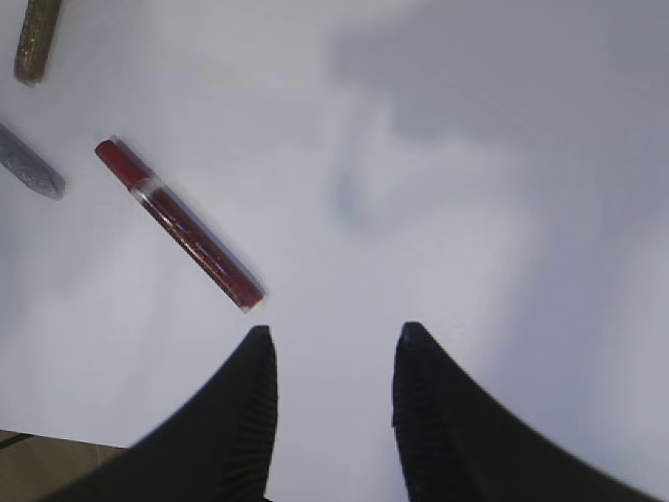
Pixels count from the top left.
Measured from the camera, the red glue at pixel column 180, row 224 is 0.30 metres away.
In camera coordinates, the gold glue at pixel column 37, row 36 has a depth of 0.30 metres.
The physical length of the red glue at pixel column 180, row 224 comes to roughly 0.13 metres.
